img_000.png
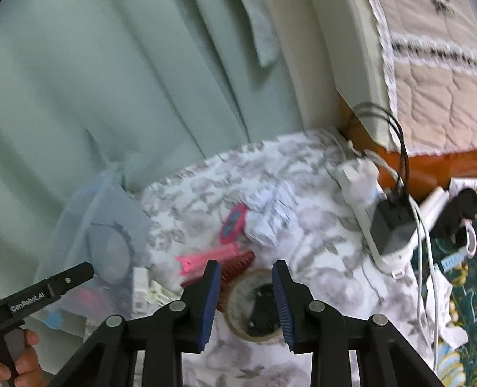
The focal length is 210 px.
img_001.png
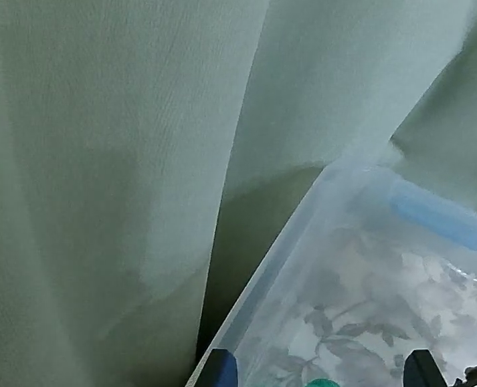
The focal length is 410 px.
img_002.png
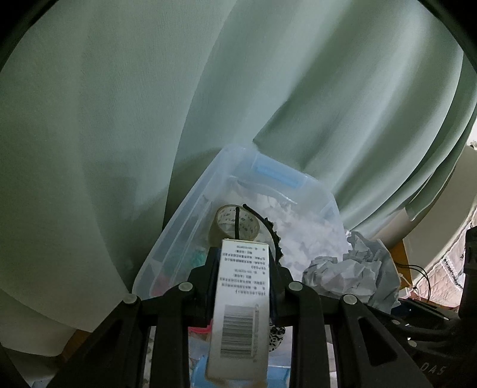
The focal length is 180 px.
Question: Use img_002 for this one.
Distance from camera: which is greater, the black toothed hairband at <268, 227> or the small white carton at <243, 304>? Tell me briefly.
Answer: The black toothed hairband is the more distant one.

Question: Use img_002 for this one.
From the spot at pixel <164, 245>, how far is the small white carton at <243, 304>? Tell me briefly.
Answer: They're about 3.3 in apart.

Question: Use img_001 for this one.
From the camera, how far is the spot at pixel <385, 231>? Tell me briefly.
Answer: Depth: 13.1 in.

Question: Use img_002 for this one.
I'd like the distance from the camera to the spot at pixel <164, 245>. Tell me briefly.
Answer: The camera is 5.1 in from the spot at pixel <164, 245>.

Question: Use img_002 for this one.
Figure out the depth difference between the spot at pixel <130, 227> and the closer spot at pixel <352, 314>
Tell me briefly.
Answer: by 6.5 in

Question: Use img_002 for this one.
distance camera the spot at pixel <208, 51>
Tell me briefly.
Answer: It's 5.8 in away.

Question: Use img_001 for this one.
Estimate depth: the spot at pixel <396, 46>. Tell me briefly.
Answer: The depth is 12.1 in.

